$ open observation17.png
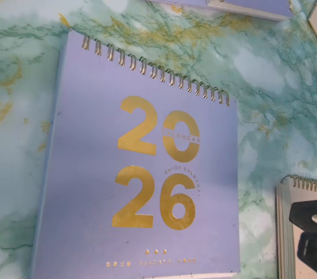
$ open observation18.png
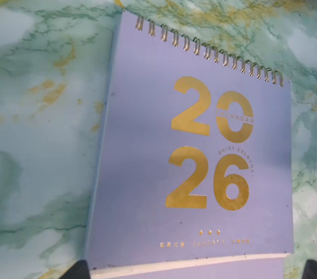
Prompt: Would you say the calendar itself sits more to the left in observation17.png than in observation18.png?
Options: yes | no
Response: yes

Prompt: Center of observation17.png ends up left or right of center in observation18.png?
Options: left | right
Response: right

